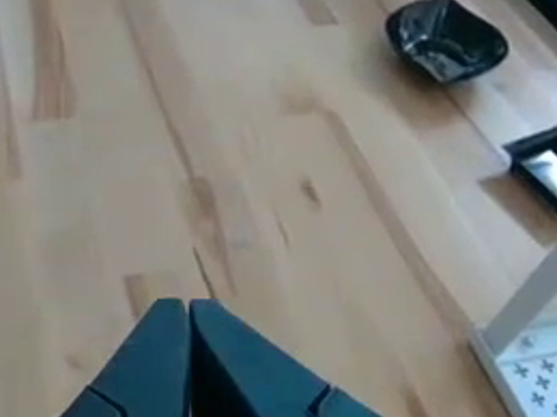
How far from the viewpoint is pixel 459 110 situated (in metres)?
0.531

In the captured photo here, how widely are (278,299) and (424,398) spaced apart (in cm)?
8.7

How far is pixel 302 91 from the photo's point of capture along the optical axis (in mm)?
509

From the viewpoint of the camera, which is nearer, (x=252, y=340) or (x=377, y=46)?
(x=252, y=340)

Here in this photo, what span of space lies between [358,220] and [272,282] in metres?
0.076

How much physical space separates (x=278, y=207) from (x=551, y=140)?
199mm

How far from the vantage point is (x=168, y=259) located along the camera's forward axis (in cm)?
38.6

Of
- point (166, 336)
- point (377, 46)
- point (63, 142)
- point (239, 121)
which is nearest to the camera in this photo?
point (166, 336)

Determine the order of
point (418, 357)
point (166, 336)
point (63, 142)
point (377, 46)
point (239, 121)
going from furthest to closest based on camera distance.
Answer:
point (377, 46)
point (239, 121)
point (63, 142)
point (418, 357)
point (166, 336)

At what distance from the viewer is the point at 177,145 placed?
1.467 feet

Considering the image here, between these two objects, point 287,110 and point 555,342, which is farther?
point 287,110

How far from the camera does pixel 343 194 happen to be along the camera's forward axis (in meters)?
0.450

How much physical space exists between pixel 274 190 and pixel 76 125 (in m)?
0.133

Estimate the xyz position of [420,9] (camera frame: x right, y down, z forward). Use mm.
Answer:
(104, -151, 565)

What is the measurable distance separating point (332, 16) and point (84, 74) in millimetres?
214

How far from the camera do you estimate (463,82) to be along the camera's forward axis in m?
0.555

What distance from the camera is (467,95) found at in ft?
1.789

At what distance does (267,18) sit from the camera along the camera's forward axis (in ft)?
1.845

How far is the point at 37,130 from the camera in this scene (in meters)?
0.428

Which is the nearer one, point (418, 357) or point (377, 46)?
point (418, 357)

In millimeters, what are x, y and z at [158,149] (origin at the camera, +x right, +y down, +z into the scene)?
(-77, -38, 440)

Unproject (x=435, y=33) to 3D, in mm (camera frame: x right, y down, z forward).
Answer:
(114, -131, 559)

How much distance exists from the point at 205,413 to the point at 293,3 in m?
0.531
